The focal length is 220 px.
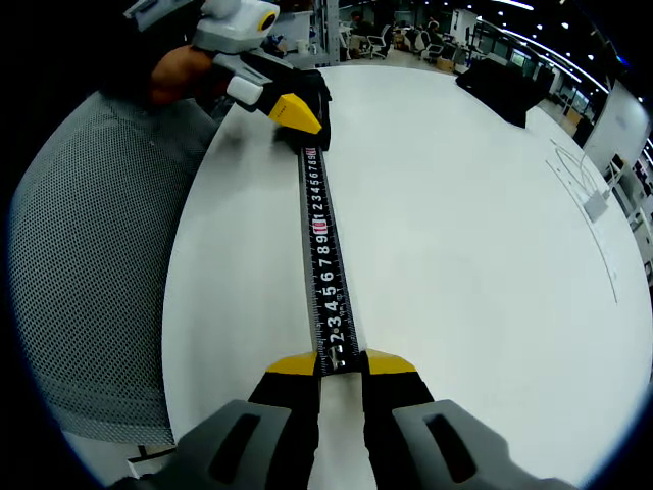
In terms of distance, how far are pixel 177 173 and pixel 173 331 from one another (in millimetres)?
200

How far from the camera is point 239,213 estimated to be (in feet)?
0.60

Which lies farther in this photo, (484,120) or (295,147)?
(484,120)

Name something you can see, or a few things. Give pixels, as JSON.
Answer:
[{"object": "grey mesh chair", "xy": [92, 254]}]

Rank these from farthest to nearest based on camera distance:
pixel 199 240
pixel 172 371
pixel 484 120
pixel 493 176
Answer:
1. pixel 484 120
2. pixel 493 176
3. pixel 199 240
4. pixel 172 371

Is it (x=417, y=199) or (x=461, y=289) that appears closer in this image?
(x=461, y=289)

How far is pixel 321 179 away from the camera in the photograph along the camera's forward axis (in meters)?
0.18

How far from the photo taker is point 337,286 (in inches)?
5.34

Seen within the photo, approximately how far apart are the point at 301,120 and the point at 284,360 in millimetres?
185

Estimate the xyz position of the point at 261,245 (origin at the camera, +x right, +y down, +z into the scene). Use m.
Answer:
(-0.058, -0.005, 0.166)

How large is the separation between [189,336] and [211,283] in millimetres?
48

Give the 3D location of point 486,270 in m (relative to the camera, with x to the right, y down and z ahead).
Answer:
(0.125, 0.015, 0.147)

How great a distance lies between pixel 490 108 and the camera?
32.1 cm

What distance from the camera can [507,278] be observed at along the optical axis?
0.14 m

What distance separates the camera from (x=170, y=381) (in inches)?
4.41

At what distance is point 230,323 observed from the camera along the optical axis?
0.14 meters

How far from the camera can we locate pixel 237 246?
0.548 feet

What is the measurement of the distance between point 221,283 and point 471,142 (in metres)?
0.35
